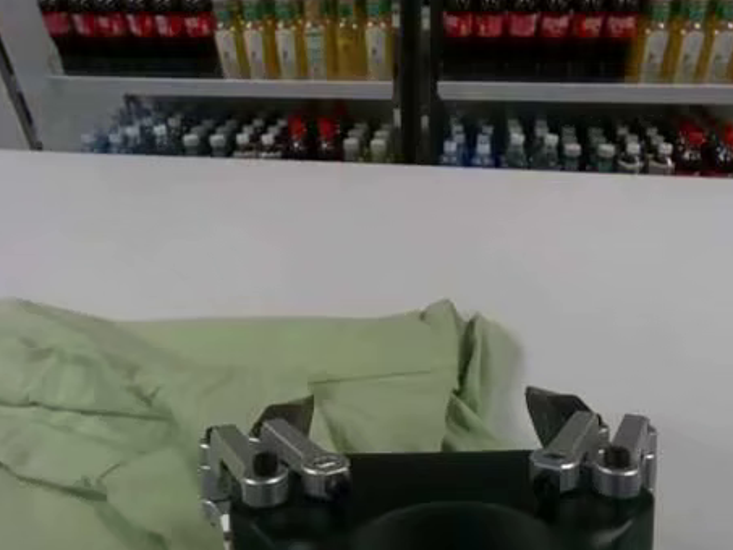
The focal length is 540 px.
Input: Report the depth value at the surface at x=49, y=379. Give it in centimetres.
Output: The surface at x=49, y=379 sits 35.9 centimetres from the camera.
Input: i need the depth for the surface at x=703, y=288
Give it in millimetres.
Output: The surface at x=703, y=288 has a depth from the camera of 403 millimetres.
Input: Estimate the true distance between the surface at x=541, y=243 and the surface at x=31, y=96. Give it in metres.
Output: Going straight from the surface at x=541, y=243 to the surface at x=31, y=96 covers 1.428 metres.
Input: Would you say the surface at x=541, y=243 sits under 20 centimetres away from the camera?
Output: no
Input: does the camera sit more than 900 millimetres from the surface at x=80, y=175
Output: no
